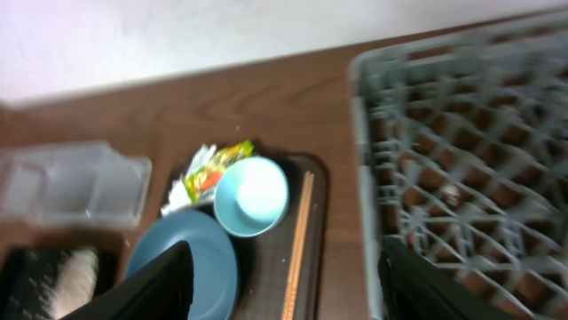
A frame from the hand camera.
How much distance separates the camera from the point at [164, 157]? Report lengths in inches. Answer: 22.9 in.
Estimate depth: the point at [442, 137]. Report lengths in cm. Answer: 40.5 cm.
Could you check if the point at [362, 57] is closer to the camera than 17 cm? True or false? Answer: False.
